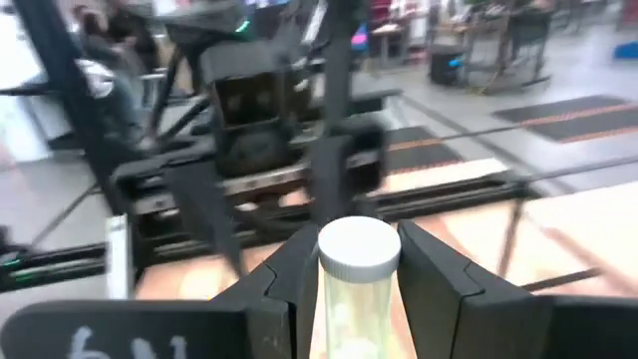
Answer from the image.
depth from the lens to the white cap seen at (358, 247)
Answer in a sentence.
The depth at the white cap seen at (358, 247) is 3.8 in.
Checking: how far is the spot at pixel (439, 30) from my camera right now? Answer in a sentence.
The spot at pixel (439, 30) lies at roughly 199.8 in from the camera.
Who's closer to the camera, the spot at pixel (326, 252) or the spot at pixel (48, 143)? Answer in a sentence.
Out of the spot at pixel (326, 252) and the spot at pixel (48, 143), closest to the camera is the spot at pixel (326, 252).
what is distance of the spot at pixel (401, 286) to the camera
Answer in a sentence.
The spot at pixel (401, 286) lies at roughly 3.8 in from the camera.
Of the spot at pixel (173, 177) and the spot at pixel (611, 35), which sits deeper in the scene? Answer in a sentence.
Checking the spot at pixel (173, 177) against the spot at pixel (611, 35), the farther from the camera turns out to be the spot at pixel (611, 35).
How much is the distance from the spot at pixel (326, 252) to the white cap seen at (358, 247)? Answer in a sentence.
A string stretched from the spot at pixel (326, 252) to the white cap seen at (358, 247) would measure 0.4 in.
